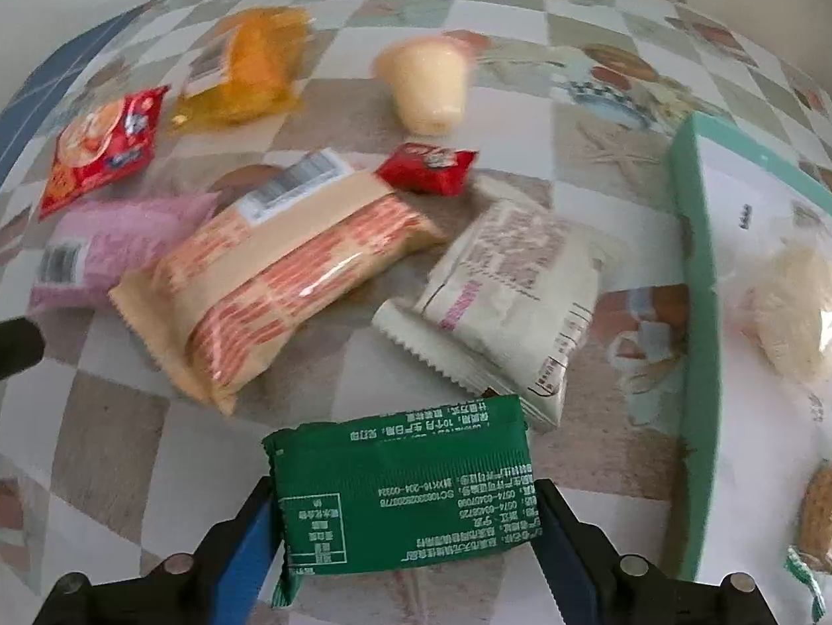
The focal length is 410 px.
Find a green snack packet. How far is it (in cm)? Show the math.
Pixel: (418, 488)
Opposite edges: (385, 416), (407, 566)
Size in the image = √((407 - 385)² + (566 - 416)²) = 152 px
Physical size ≈ 3.9 cm
Distance from the camera = focal length × physical size / size in the image = 410 × 3.9 / 152 = 10.5 cm
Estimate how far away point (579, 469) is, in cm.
12.4
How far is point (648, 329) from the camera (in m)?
0.133
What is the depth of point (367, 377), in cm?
13.7
